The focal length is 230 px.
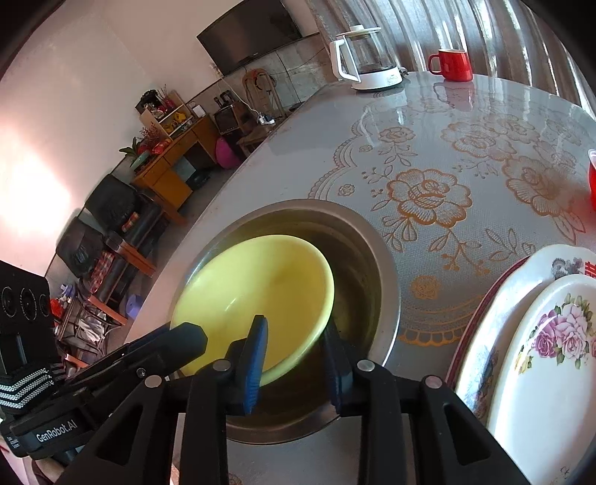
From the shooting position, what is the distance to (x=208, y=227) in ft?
1.101

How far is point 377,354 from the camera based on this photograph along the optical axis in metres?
0.093

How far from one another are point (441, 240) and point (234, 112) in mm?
2460

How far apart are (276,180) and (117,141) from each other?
2.912 metres

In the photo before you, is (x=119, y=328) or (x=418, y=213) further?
(x=119, y=328)

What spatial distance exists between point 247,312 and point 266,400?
0.073 m

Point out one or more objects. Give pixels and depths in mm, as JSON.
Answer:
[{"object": "floral-print table", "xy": [428, 149], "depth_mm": 229}]

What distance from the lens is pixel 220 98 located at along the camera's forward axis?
2002mm

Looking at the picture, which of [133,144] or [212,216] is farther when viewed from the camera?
[133,144]

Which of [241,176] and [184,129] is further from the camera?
[184,129]

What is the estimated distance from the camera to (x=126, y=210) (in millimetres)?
2014

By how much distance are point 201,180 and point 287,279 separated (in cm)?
288.6

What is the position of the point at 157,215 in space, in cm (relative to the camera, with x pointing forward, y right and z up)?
(213.4, -145.7, 48.4)

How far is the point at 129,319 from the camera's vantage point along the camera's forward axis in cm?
187.4

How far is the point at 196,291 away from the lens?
167 mm

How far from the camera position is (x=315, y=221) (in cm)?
17.0

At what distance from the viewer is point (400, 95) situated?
0.355 m

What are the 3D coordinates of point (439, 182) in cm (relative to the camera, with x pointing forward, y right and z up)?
(19.4, 15.4, 8.1)
